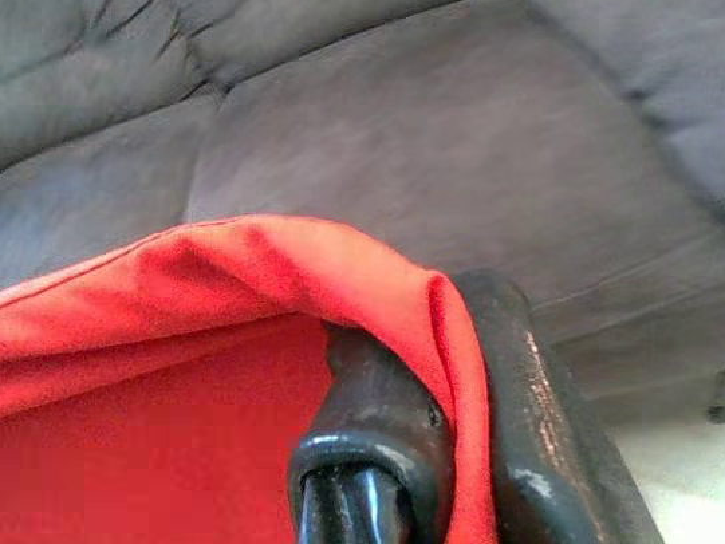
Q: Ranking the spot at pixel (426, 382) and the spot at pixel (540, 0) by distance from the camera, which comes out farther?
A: The spot at pixel (540, 0).
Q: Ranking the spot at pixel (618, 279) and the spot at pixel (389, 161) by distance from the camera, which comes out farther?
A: The spot at pixel (389, 161).
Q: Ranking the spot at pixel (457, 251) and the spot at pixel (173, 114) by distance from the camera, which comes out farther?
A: The spot at pixel (173, 114).
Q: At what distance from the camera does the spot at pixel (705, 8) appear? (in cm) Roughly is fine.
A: ~41cm.
